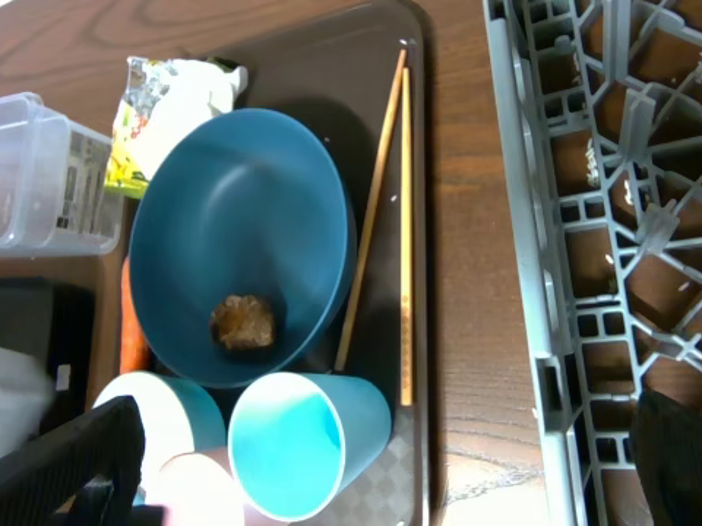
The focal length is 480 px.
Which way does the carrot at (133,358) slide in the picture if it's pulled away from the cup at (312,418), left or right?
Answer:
Left.
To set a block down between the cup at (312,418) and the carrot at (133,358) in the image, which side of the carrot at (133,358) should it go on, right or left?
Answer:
Right.
